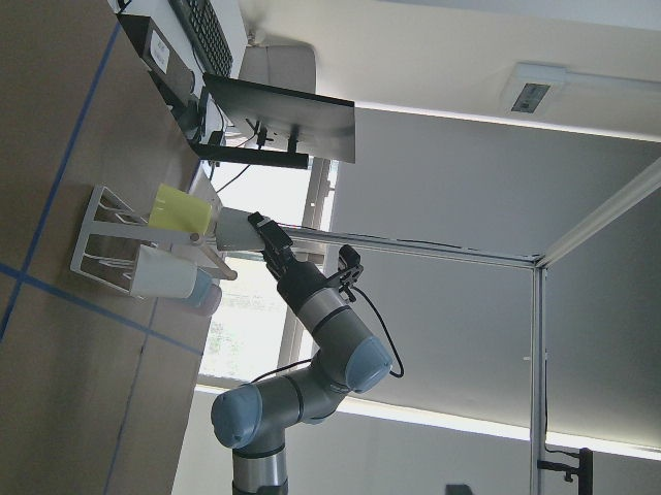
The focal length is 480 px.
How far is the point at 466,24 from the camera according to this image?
2181mm

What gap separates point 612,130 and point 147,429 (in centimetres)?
291.9

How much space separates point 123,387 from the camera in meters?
0.875

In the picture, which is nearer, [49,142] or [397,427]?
[49,142]

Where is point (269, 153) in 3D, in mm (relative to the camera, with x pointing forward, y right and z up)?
(1225, -158, 248)

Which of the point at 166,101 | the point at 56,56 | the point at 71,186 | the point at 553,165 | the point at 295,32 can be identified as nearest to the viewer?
the point at 56,56

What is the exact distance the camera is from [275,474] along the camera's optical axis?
24.59 inches

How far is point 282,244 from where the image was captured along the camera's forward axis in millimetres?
705

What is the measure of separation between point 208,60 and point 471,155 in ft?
6.336

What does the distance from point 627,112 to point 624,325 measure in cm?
115.5

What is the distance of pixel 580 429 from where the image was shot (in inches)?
94.04

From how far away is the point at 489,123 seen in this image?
289.6cm

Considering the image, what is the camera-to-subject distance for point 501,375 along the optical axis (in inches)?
95.65

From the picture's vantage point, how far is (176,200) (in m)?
0.713

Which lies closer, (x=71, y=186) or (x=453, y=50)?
(x=71, y=186)

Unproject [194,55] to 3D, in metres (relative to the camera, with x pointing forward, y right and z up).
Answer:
(1.250, -0.355, 0.509)

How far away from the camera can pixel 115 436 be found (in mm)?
867

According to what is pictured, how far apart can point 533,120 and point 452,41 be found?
824 mm

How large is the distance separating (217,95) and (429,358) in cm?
184.0

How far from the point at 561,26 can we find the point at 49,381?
2.344 meters

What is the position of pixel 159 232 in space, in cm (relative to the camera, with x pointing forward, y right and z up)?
(67.5, -24.1, 2.5)

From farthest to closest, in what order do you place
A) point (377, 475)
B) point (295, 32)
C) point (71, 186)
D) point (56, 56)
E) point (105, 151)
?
point (295, 32) → point (377, 475) → point (105, 151) → point (71, 186) → point (56, 56)

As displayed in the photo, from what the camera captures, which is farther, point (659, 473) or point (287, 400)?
point (659, 473)
